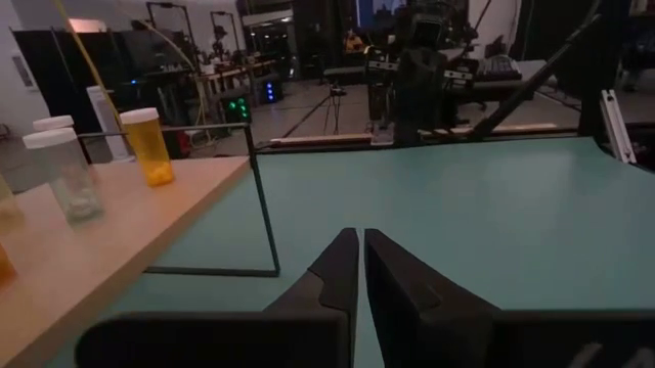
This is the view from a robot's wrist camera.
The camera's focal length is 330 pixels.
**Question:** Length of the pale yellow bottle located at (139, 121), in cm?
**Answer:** Approximately 6.4 cm

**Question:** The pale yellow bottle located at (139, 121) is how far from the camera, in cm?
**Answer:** Approximately 26.0 cm

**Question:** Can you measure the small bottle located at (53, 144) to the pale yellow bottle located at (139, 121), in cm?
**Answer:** Approximately 6.1 cm

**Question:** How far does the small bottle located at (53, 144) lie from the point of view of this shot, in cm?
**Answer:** Approximately 21.0 cm

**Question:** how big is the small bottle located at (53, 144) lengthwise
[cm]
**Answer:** Approximately 6.3 cm

